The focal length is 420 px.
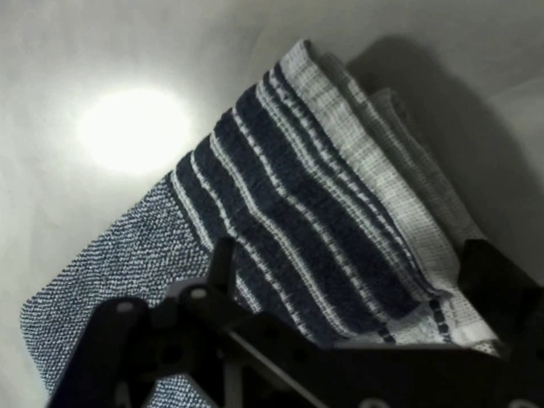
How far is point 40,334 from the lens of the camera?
1.024ft

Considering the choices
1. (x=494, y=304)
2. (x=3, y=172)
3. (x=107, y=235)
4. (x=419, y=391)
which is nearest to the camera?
(x=419, y=391)

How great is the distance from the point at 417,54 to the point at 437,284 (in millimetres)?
100

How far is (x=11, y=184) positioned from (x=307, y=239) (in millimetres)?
314

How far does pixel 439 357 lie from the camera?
0.303ft

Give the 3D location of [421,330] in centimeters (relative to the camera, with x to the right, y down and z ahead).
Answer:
(6.4, 5.5, 17.9)

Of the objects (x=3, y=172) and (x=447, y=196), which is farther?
(x=3, y=172)

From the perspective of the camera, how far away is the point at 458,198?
174 millimetres

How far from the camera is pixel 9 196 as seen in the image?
1.258 feet

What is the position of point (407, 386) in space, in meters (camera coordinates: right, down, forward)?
(0.027, 0.037, 0.084)

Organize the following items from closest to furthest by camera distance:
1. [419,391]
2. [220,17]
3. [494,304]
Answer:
[419,391] → [494,304] → [220,17]

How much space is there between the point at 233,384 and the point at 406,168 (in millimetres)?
108

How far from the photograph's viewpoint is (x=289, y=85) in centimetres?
18.3

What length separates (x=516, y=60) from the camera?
6.56 inches

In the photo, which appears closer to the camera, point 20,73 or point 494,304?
point 494,304

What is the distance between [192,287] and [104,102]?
0.221 metres

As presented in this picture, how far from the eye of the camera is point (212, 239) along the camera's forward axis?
223 mm

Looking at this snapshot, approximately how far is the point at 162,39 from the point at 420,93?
0.522 feet

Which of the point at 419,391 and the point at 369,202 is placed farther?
the point at 369,202

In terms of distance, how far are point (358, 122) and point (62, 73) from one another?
0.248m

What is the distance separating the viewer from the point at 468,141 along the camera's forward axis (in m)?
0.181

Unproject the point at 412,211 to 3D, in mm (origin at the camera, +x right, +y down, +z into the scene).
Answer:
(55, 3, 162)

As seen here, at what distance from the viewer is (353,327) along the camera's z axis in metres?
0.188
